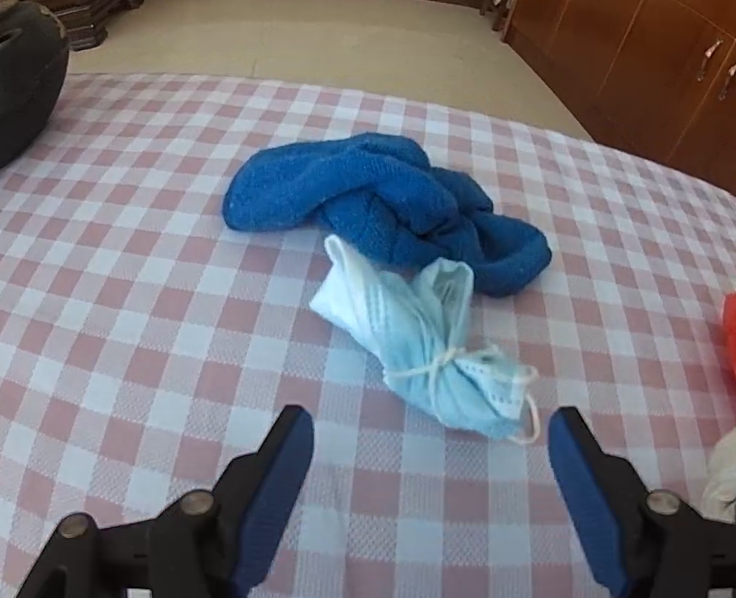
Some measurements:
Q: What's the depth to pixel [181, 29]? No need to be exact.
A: About 58 inches
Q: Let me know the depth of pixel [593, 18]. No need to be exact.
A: About 44 inches
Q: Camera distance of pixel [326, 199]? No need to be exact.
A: About 7 inches
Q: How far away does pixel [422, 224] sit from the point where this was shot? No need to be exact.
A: About 7 inches
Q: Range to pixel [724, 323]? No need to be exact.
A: About 7 inches
